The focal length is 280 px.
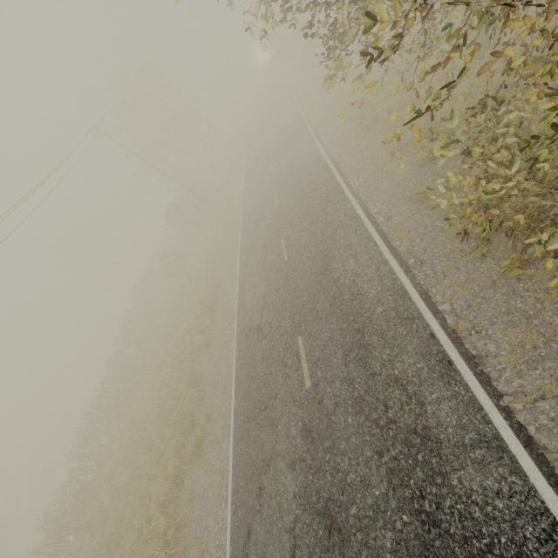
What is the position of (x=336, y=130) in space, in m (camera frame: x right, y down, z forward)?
(3.27, -8.38, 15.73)

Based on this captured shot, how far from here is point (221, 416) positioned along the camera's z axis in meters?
10.3

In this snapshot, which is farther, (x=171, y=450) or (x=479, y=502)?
(x=171, y=450)

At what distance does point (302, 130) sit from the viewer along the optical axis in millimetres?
19797

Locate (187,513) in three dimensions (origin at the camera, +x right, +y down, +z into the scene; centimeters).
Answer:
(-296, 765, 908)

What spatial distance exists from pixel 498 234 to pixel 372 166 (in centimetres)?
612

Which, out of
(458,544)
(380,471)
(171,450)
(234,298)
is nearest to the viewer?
(458,544)

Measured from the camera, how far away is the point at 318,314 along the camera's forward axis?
893 centimetres

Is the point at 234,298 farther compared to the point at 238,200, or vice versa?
the point at 238,200

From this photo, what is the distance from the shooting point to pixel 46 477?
26.8m

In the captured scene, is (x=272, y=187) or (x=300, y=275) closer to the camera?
(x=300, y=275)

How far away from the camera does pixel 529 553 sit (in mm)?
3713

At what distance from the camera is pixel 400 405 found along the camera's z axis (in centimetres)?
578

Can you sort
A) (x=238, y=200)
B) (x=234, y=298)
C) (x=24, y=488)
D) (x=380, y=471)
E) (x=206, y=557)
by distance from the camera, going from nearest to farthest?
(x=380, y=471) < (x=206, y=557) < (x=234, y=298) < (x=238, y=200) < (x=24, y=488)

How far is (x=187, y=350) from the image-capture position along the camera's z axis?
52.7 feet

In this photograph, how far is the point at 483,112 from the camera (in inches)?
209

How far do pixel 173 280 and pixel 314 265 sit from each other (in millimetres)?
19438

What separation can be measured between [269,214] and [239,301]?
554 centimetres
